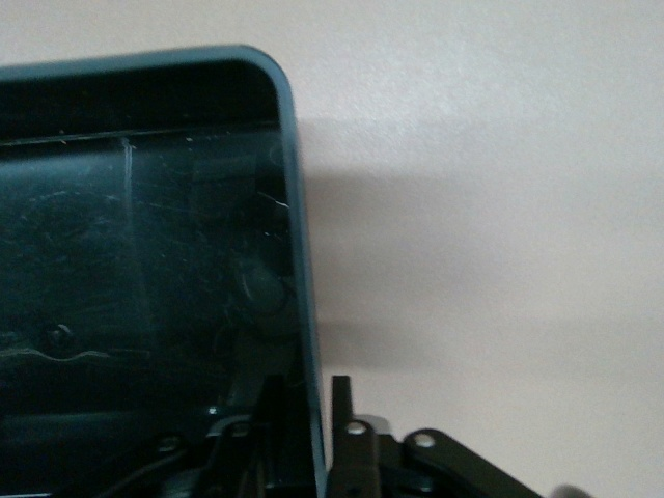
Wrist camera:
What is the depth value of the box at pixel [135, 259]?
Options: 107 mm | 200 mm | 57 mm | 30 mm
200 mm
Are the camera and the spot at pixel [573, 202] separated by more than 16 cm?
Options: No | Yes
Yes
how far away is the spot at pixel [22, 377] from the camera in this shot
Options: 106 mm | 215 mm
215 mm
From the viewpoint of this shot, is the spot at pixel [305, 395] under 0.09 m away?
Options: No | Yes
No
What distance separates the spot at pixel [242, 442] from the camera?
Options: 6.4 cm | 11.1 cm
11.1 cm
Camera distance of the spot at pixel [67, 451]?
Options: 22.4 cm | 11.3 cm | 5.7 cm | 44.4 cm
22.4 cm
